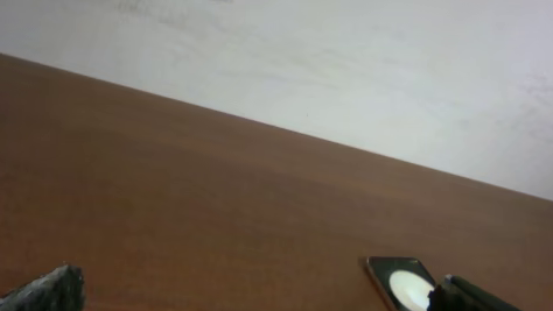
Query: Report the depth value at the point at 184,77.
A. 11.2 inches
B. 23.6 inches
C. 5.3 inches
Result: B. 23.6 inches
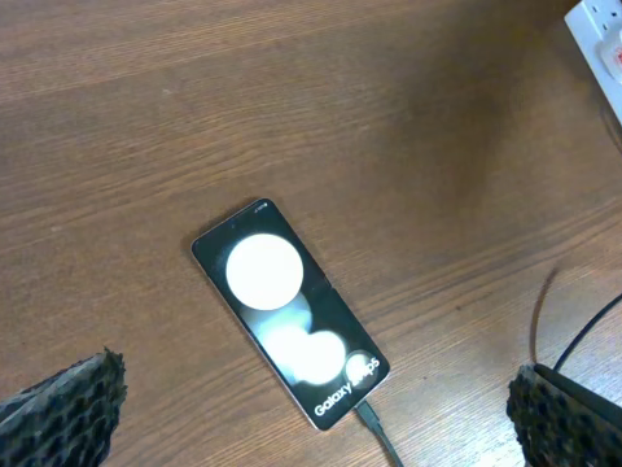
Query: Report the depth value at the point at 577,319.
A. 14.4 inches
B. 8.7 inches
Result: A. 14.4 inches
